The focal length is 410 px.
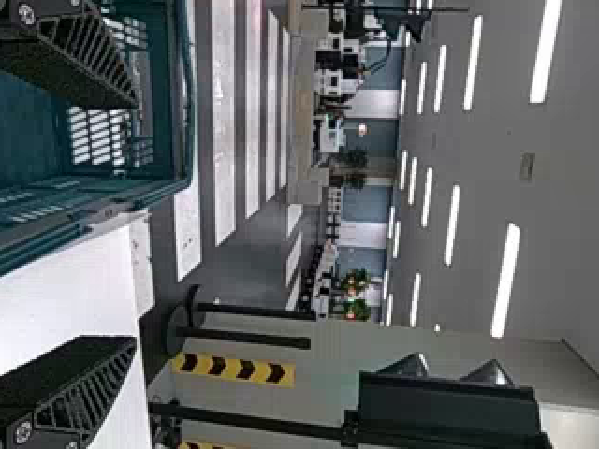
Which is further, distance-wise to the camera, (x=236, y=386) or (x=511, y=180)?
(x=511, y=180)

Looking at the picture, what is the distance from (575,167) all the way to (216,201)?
2712mm

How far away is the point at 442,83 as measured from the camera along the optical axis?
7715mm

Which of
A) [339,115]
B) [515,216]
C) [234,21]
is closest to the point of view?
[234,21]

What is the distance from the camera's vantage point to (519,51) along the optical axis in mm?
4184

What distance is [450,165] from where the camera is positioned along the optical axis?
680.5 cm

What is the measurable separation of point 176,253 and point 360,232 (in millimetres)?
8723

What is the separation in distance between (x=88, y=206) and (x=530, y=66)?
453.5cm

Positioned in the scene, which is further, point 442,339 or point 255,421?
point 442,339

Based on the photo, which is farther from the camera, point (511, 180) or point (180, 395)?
point (511, 180)

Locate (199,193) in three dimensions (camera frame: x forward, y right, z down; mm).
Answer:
(2883, -716, -220)

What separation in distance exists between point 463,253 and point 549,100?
8.834 feet

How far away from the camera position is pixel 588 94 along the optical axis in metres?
2.899

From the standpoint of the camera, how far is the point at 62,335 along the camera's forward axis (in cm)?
48.6

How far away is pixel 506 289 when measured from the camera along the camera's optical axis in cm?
409.3

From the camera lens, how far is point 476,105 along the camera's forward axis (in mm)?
5540

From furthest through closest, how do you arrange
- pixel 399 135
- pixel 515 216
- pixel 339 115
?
1. pixel 399 135
2. pixel 339 115
3. pixel 515 216

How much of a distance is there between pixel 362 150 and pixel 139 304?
365.86 inches

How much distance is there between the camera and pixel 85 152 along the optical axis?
0.456 meters

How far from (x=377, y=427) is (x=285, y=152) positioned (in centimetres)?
495.5

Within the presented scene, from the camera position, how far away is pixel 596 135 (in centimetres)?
278.6

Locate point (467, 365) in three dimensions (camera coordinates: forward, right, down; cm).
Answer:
(265.6, 108.6, 92.0)

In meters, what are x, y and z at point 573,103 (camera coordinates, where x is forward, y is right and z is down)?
(3.093, 2.070, -0.913)
